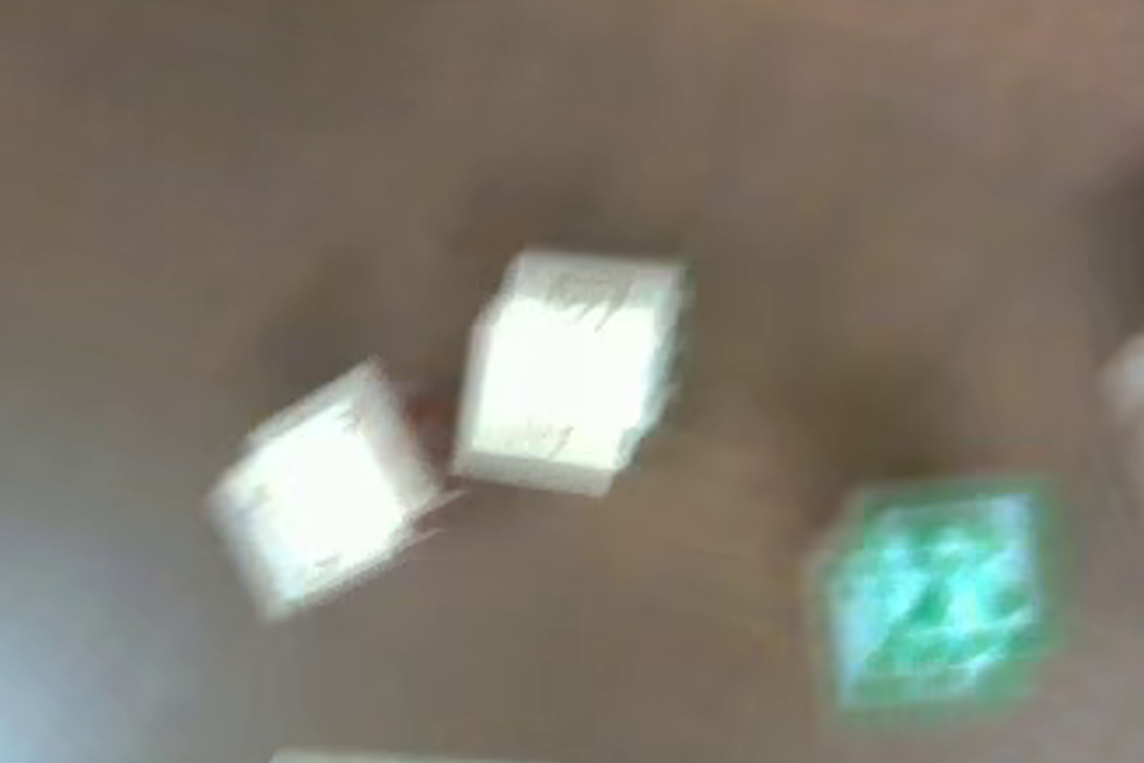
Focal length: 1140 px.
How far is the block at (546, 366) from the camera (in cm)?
21.3
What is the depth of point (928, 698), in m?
0.223
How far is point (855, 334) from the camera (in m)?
0.224
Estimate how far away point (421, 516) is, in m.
0.226
